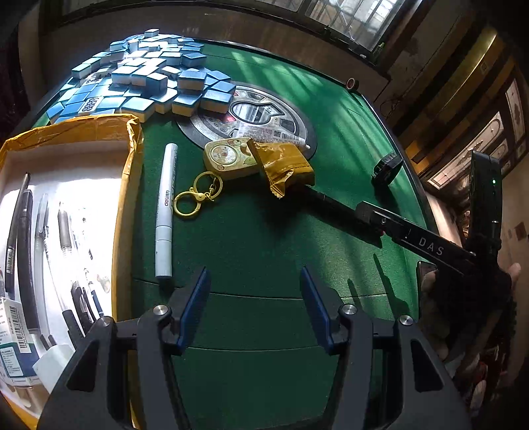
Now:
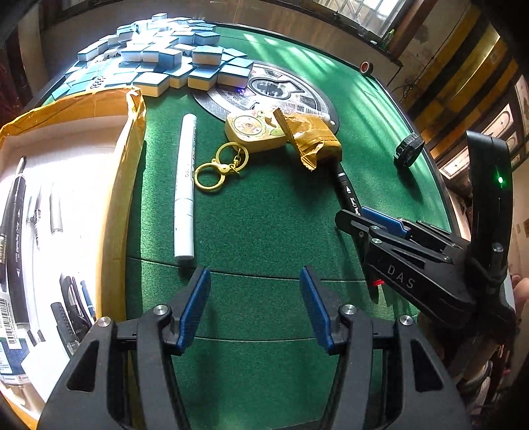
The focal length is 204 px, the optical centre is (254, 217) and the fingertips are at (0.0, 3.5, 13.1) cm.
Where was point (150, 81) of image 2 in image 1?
[137, 107]
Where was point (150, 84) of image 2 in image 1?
[137, 110]
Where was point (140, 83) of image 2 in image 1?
[128, 109]
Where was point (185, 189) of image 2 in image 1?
[164, 217]
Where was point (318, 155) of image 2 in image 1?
[287, 183]
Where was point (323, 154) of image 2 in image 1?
[293, 181]
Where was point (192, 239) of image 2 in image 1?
[170, 261]
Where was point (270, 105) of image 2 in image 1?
[248, 131]
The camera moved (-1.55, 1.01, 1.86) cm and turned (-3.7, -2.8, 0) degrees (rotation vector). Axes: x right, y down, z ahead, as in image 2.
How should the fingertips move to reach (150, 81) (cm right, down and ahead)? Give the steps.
Same point in image 1: (137, 107)
Lens distortion: too large to triangulate
Depth by eye ≈ 18.7 cm
Right of the camera ≈ -12.8 cm
Down from the camera ≈ -16.8 cm
From the fingertips = (right, down, depth) - fingertips = (-12.8, -16.8, 18.7) - (0.0, 3.5, 13.1) = (-12.8, -20.3, 5.6) cm
Between the fingers? no
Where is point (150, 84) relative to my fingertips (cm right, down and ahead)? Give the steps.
Same point in image 1: (137, 110)
Lens distortion: too large to triangulate
Depth by eye ≈ 18.6 cm
Right of the camera ≈ -12.7 cm
Down from the camera ≈ -16.3 cm
From the fingertips = (right, down, depth) - fingertips = (-12.7, -16.3, 18.6) - (0.0, 3.5, 13.1) = (-12.7, -19.8, 5.5) cm
Between the fingers? no
